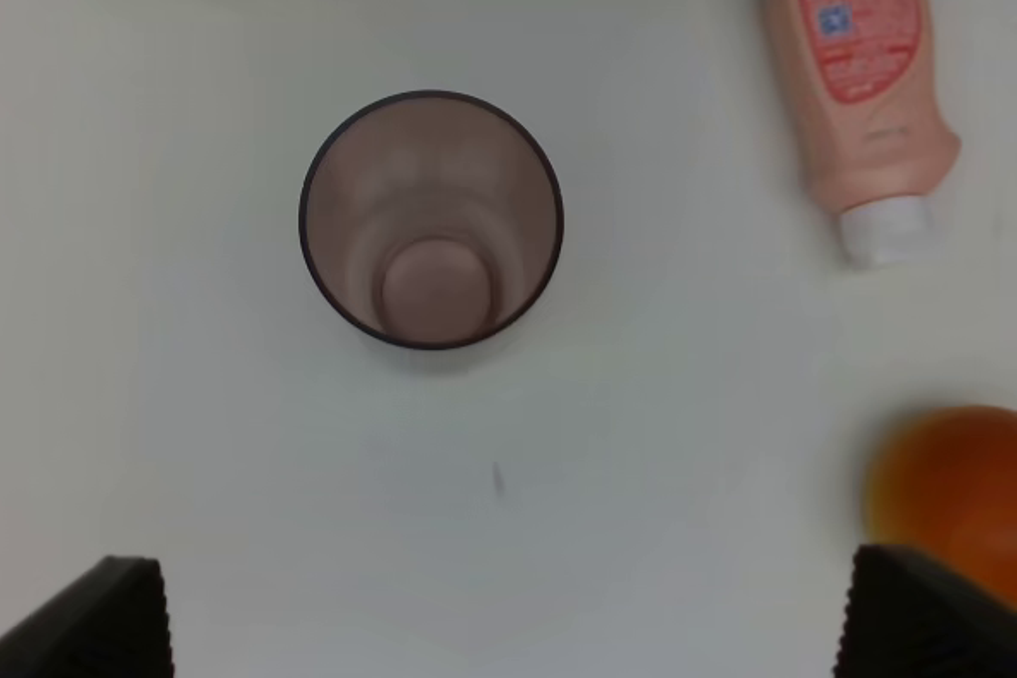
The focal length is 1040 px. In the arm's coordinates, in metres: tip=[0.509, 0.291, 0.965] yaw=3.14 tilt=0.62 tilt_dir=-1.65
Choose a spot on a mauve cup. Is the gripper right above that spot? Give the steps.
Mauve cup: at (431, 205)
Where the gripper would land: (448, 564)
Offset right in the picture ≈ -0.006 m
Offset up in the picture ≈ 0.110 m
Picture right, in the arm's axes = (cos(yaw), sin(yaw)) = (cos(3.14), sin(3.14)) = (-1.000, 0.002)
Picture up, in the arm's axes = (-sin(yaw), cos(yaw)) = (-0.002, -1.000)
Move = offset right × picture right + offset up × picture up = -0.006 × (-1.000, 0.002) + 0.110 × (-0.002, -1.000) = (0.006, -0.110) m
Target = tip + move = (0.509, 0.291) + (0.006, -0.110) = (0.515, 0.181) m
Distance to move = √(0.006² + (-0.110)²) = 0.110 m
Lined up (within 0.02 m)? 0.110 ≥ 0.02, so no
